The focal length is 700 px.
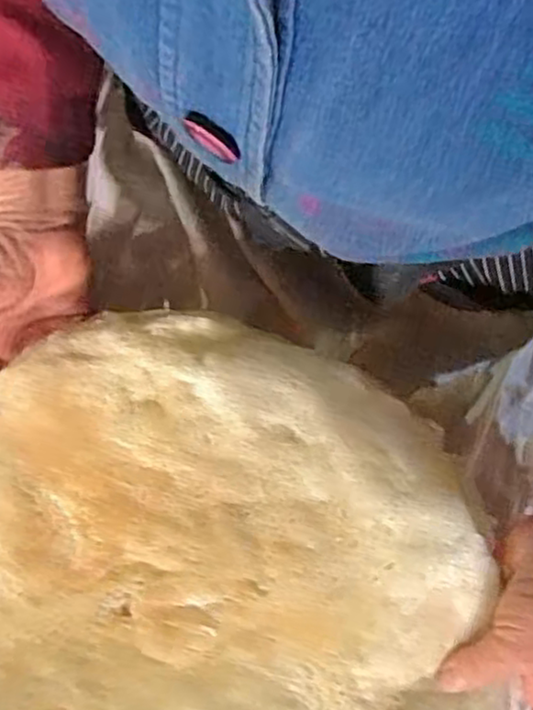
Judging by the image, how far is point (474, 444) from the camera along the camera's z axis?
438mm

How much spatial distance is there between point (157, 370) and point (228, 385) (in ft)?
0.143

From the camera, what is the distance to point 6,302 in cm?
42.8

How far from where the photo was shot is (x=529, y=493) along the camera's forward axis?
0.436 m

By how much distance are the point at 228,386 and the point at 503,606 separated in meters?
0.183

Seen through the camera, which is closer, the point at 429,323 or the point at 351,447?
the point at 351,447

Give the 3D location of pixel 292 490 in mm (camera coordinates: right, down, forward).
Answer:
(15, 74, 376)

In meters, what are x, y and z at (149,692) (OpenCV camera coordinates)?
(-0.064, 0.187, 0.380)

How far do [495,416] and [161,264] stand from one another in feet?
0.821

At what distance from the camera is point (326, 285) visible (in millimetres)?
464

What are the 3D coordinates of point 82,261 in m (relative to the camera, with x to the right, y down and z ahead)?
(-0.110, -0.054, 0.439)

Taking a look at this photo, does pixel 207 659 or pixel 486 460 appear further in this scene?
pixel 486 460

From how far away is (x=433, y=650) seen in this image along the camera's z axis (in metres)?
0.356

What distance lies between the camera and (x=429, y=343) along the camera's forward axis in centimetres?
45.5

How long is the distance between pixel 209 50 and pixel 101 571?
279mm

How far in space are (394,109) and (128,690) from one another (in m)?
0.329

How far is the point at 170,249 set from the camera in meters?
0.503

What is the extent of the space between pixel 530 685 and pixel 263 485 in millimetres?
174

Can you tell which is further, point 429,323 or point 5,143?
point 429,323

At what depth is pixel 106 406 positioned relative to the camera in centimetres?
40.8

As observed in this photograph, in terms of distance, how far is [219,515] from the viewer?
0.383 m
